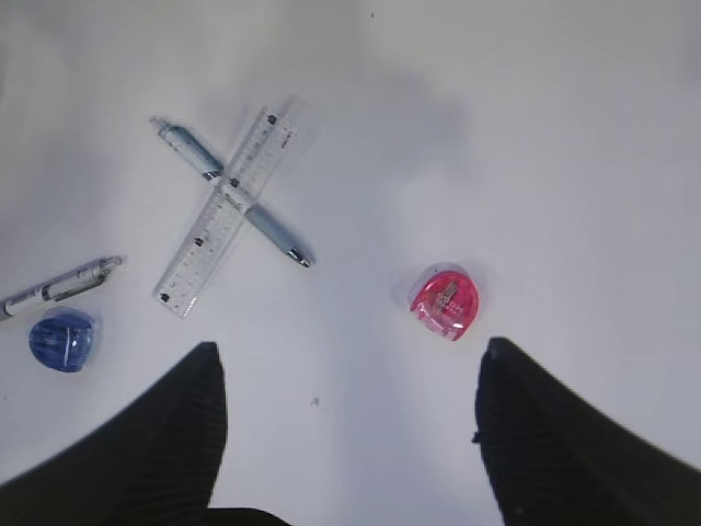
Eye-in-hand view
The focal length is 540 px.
Query: Robot self-check: advance 45 centimetres in gripper direction; still short of the pink pencil sharpener located at 445,301? Format: JSON
Result: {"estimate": false}
Query: Where does the pink pencil sharpener located at 445,301 sit, left or right, with respect to the gripper? Format: JSON
Result: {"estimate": "right"}
